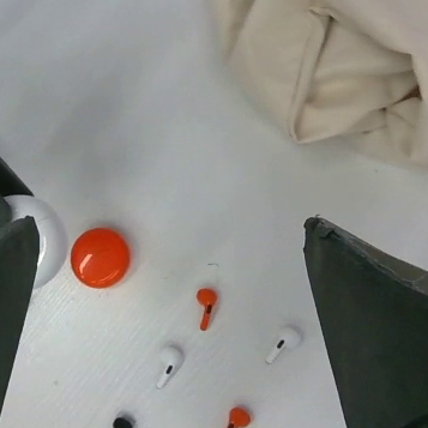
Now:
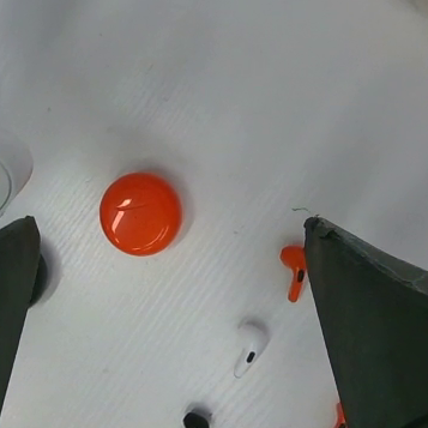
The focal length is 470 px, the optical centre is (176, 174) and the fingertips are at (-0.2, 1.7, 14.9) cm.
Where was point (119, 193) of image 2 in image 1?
[88, 240]
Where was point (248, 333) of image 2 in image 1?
[169, 354]
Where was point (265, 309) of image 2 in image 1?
[183, 336]
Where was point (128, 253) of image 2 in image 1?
[88, 285]
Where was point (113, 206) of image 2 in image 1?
[82, 249]
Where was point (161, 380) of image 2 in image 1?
[99, 390]
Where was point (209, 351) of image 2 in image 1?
[138, 367]
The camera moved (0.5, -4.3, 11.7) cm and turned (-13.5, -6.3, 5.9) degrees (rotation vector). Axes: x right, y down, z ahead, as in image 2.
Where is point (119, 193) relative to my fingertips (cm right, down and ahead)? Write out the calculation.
In image 1: (88, 240)
Lens distortion: small
With the camera's turn undone = (88, 240) rotated by (13.5, 6.3, -5.9) degrees = (143, 135)
Disparity in y = 135 - 193 = -58 px
Pixels from centre = 135 - 174 = -39 px
Depth = (focal length * move down - pixels from centre * move ahead) / disparity = (470 * (-4.3) - (-39) * 11.7) / (-58) = (-2021 - (-456.3)) / (-58) = -1564.7 / (-58) = 27.0 cm
Right of the camera = (x - centre x) * depth / focal length = (119 - 176) * 27.0 / 470 = -3.3 cm
Down from the camera = (y - centre y) * depth / focal length = (193 - 174) * 27.0 / 470 = 1.1 cm
From the fingertips = (right, down, depth) - fingertips = (-3.3, 1.1, 27.0) - (-0.2, 1.7, 14.9) = (-3.1, -0.6, 12.1) cm
Would the fingertips close on that exact spot? no
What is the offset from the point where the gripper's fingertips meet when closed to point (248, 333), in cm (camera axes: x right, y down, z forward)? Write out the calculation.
In image 1: (169, 354)
Lens distortion: small
With the camera's turn undone = (169, 354) rotated by (13.5, 6.3, -5.9) degrees = (232, 233)
Disparity in y = 233 - 333 = -100 px
Pixels from centre = 233 - 174 = 59 px
Depth = (focal length * move down - pixels from centre * move ahead) / disparity = (470 * (-4.3) - 59 * 11.7) / (-100) = (-2021 - 690.3) / (-100) = -2711.3 / (-100) = 27.1 cm
Right of the camera = (x - centre x) * depth / focal length = (248 - 176) * 27.1 / 470 = 4.2 cm
Down from the camera = (y - centre y) * depth / focal length = (333 - 174) * 27.1 / 470 = 9.2 cm
From the fingertips = (right, down, depth) - fingertips = (4.2, 9.2, 27.1) - (-0.2, 1.7, 14.9) = (4.4, 7.5, 12.2) cm
Would the fingertips close on that exact spot? no
